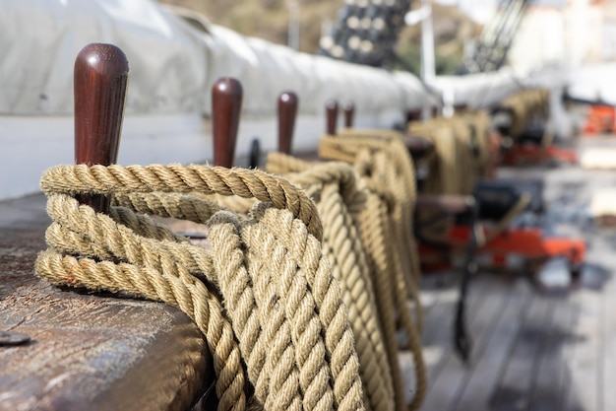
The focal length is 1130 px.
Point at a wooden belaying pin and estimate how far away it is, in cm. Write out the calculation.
Pixel: (99, 108)
Edges: (95, 209), (101, 43)
Span in pixels = √((101 − 95)² + (209 − 43)²) = 166 px
Actual span ≈ 16.0 cm
Depth = focal length × actual span / span in pixels = 1130 × 16.0 / 166 = 108.9 cm
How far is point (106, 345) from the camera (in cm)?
104.1
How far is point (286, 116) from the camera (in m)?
1.419
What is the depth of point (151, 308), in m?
1.083
